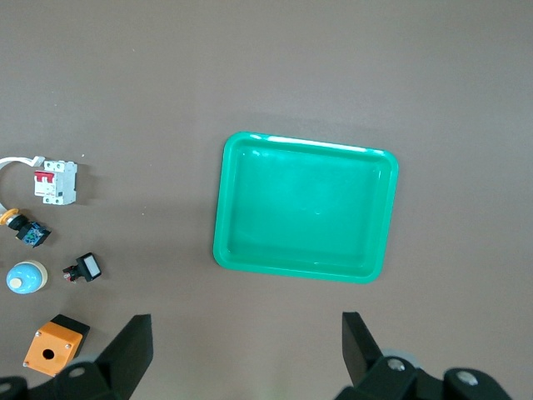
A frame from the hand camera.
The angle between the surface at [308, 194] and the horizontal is 0 deg.
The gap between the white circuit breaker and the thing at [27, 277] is 14.1 cm.
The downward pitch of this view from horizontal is 83 deg.
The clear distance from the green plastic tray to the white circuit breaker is 27.1 cm.
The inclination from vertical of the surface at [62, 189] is 5 deg.
